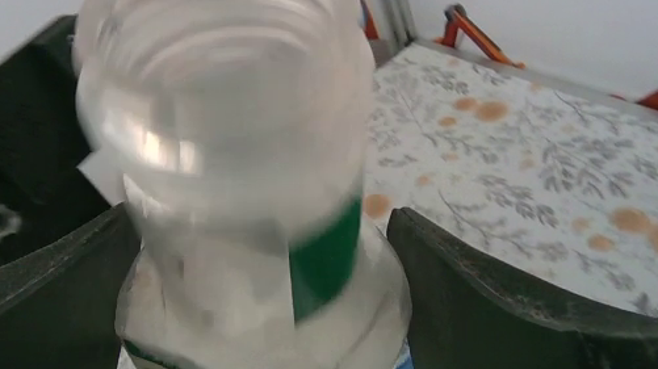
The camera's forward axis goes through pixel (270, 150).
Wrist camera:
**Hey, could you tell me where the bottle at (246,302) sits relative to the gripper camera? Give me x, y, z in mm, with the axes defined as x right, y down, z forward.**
[-5, 31, 106]

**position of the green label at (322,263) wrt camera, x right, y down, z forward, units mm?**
[11, 24, 110]

